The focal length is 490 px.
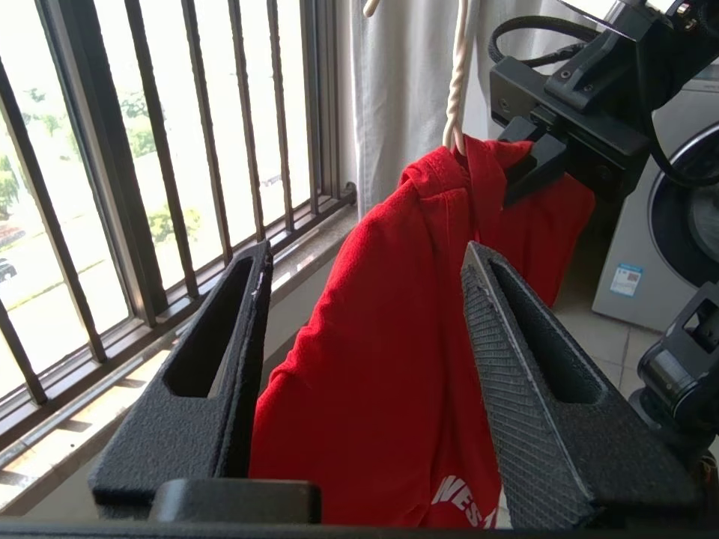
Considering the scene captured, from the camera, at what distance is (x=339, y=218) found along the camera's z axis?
1.585 meters

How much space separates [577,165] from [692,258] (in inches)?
49.56

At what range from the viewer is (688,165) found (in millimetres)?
1233

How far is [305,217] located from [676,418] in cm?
113.2

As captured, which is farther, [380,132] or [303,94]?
[303,94]

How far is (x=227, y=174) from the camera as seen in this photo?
1.168 m

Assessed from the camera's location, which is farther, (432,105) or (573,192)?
(432,105)

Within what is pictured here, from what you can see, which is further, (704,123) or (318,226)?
(318,226)

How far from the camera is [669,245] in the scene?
1.342 metres

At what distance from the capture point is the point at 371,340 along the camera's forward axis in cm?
20.3

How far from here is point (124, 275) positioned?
98.4cm

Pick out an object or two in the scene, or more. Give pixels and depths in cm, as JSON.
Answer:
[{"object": "garment", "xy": [384, 359], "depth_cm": 21.0}]

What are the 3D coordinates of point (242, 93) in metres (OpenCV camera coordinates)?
(-0.277, -0.412, 1.129)

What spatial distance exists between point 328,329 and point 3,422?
88.5 cm

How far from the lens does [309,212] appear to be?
4.964ft

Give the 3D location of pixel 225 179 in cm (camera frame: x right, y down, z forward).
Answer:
(-32.7, -22.0, 116.7)

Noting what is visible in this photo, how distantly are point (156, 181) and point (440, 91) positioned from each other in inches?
23.18

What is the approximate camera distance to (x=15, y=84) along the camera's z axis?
70.3cm
